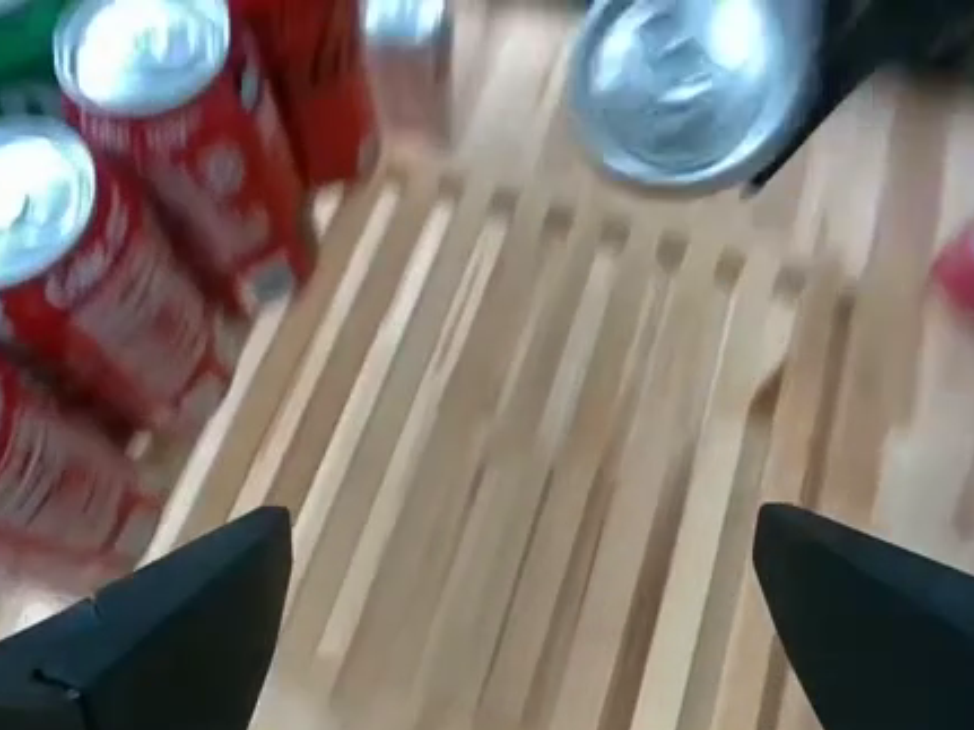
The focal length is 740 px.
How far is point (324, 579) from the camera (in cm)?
28.6
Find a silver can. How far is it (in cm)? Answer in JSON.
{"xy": [692, 75], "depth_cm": 19.5}
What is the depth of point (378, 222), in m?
0.345
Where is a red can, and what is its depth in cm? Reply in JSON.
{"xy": [170, 105], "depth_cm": 21.5}
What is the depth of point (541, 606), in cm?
28.0
